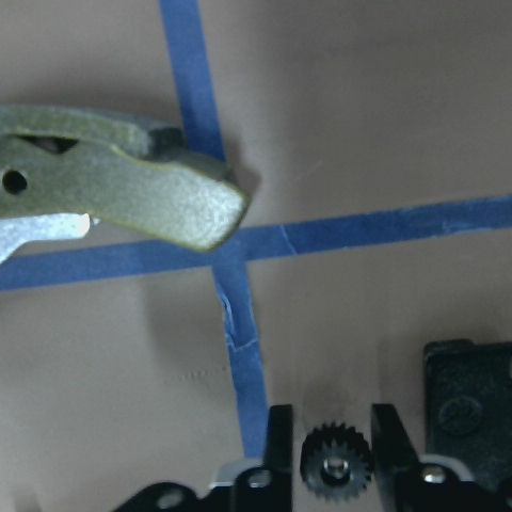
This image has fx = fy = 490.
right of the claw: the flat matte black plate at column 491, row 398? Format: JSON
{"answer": true}

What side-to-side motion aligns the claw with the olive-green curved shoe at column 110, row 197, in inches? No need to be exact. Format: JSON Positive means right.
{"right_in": -2}

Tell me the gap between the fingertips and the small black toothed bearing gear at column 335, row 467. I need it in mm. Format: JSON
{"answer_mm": 12}

